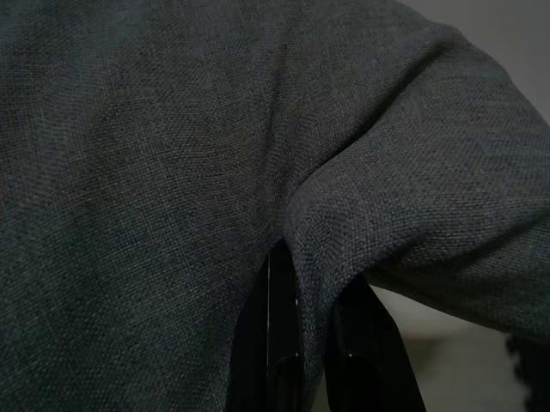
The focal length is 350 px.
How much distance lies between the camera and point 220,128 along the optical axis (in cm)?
10.2

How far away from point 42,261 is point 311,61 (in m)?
0.093

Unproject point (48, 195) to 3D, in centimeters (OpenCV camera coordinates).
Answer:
(-4.9, -0.1, 7.5)

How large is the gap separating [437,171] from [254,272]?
0.053 meters

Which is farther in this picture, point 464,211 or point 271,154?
point 271,154

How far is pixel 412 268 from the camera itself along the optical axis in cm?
8.3

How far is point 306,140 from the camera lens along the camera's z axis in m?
0.104

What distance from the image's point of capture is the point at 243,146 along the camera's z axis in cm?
10.4

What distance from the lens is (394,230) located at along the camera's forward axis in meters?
0.074

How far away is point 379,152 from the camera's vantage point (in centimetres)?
8.8

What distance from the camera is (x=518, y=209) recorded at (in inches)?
3.19

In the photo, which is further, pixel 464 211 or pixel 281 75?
pixel 281 75

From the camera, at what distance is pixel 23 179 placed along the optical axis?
0.076 m

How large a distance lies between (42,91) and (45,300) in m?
0.052

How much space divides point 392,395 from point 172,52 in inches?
4.03

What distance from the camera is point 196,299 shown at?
8.4cm

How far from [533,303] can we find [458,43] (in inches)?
3.14

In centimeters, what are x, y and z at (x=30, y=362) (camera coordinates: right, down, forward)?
(-4.8, 3.2, 6.9)

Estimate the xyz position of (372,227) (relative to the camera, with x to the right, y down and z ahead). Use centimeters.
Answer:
(2.1, 0.5, 7.4)

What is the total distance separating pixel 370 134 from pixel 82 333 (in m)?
0.086

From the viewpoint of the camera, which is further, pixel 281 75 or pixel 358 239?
pixel 281 75
